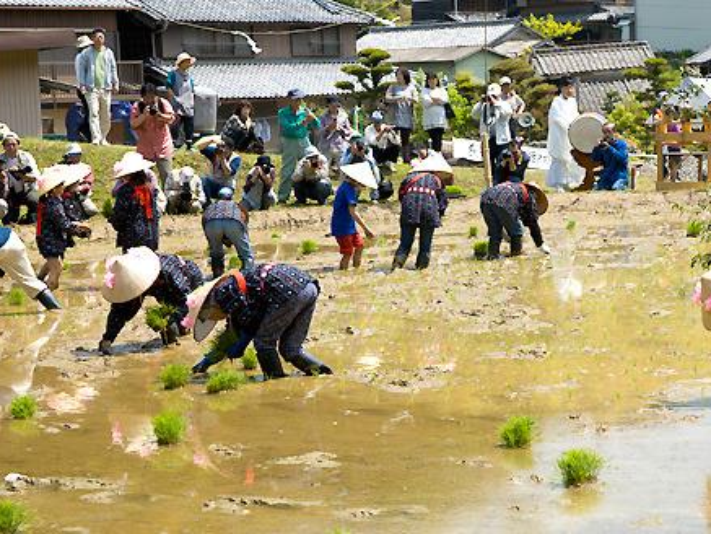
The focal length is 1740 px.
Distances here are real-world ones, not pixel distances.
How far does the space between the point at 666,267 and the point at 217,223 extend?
4.76 metres

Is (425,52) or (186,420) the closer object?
(186,420)

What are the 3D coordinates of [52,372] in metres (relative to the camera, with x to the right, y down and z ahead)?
(-2.33, 0.81, 13.49)

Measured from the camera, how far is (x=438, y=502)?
892 cm

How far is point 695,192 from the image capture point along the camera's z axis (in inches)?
986

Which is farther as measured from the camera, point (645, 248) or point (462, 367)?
point (645, 248)

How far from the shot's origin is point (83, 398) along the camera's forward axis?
40.6 ft

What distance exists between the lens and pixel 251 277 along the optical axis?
481 inches

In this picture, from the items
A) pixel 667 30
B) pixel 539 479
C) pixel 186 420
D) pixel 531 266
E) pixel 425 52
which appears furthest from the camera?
pixel 667 30

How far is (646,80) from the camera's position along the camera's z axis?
44028 mm

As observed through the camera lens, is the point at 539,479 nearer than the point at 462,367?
Yes

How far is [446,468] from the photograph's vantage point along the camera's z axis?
9.69 m

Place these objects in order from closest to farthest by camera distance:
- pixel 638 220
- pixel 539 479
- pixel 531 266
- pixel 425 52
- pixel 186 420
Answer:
pixel 539 479 < pixel 186 420 < pixel 531 266 < pixel 638 220 < pixel 425 52

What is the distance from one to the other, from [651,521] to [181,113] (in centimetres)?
1816

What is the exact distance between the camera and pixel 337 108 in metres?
25.5

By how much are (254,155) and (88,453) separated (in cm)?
1599

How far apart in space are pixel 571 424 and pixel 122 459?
9.02 ft

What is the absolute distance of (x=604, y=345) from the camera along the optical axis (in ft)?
44.3

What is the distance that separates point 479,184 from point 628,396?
1525 cm

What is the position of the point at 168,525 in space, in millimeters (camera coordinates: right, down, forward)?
(-926, 1277, 8643)

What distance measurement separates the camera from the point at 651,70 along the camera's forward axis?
40794mm

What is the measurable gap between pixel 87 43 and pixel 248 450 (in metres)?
15.3

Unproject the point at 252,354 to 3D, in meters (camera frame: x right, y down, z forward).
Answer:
(-0.78, 0.66, 13.20)
